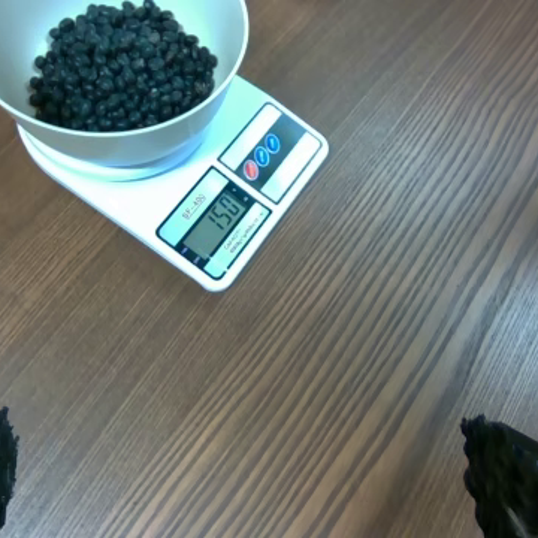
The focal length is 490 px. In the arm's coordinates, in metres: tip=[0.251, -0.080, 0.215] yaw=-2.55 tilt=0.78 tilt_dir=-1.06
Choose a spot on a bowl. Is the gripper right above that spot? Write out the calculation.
Bowl: pixel (5, 27)
Spot straight below the gripper: (221, 435)
Error right in the image ≈ -0.148 m
Error up in the image ≈ 0.245 m
Image right, in the arm's axes = (cos(yaw), sin(yaw)) = (cos(-2.55), sin(-2.55)) = (-0.830, -0.558)
Image up, in the arm's axes = (-sin(yaw), cos(yaw)) = (0.558, -0.830)
Move = error right × image right + error up × image up = -0.148 × (-0.830, -0.558) + 0.245 × (0.558, -0.830) = (0.260, -0.121) m
New position = tip + move = (0.251, -0.080) + (0.260, -0.121) = (0.511, -0.201) m
Length of the move = √(0.260² + (-0.121)²) = 0.287 m
Lined up (within 0.02 m)? 0.287 ≥ 0.02, so no
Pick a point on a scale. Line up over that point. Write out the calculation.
Scale: pixel (201, 202)
Spot straight below the gripper: (221, 435)
Error right in the image ≈ -0.019 m
Error up in the image ≈ 0.155 m
Image right, in the arm's axes = (cos(yaw), sin(yaw)) = (cos(-2.55), sin(-2.55)) = (-0.830, -0.558)
Image up, in the arm's axes = (-sin(yaw), cos(yaw)) = (0.558, -0.830)
Move = error right × image right + error up × image up = -0.019 × (-0.830, -0.558) + 0.155 × (0.558, -0.830) = (0.102, -0.118) m
New position = tip + move = (0.251, -0.080) + (0.102, -0.118) = (0.353, -0.198) m
Length of the move = √(0.102² + (-0.118)²) = 0.156 m
Lined up before moving (within 0.02 m)? 0.156 ≥ 0.02, so no
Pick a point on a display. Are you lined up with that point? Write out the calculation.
Display: pixel (208, 233)
Spot straight below the gripper: (221, 435)
Error right in the image ≈ -0.014 m
Error up in the image ≈ 0.132 m
Image right, in the arm's axes = (cos(yaw), sin(yaw)) = (cos(-2.55), sin(-2.55)) = (-0.830, -0.558)
Image up, in the arm's axes = (-sin(yaw), cos(yaw)) = (0.558, -0.830)
Move = error right × image right + error up × image up = -0.014 × (-0.830, -0.558) + 0.132 × (0.558, -0.830) = (0.085, -0.102) m
New position = tip + move = (0.251, -0.080) + (0.085, -0.102) = (0.336, -0.182) m
Length of the move = √(0.085² + (-0.102)²) = 0.133 m
Lined up (within 0.02 m)? 0.133 ≥ 0.02, so no
